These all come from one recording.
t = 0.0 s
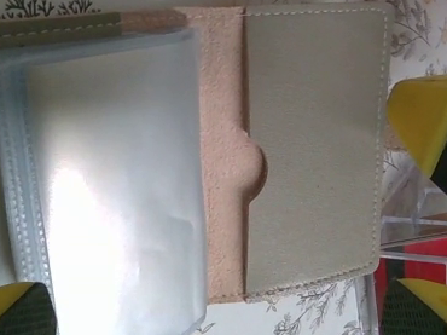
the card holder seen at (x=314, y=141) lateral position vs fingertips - 34 mm to the right
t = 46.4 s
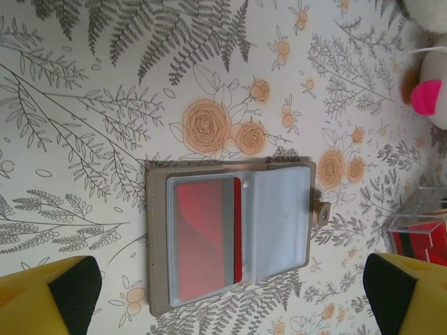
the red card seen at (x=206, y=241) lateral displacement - 17 mm to the left
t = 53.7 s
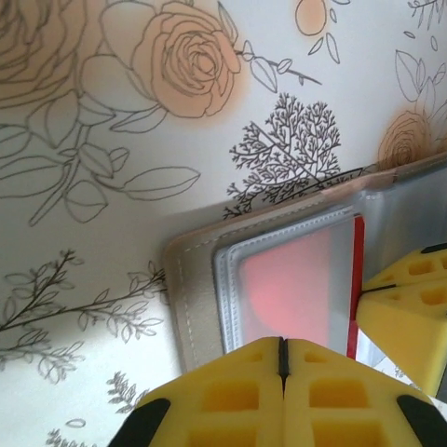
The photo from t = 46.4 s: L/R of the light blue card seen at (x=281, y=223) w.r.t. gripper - right
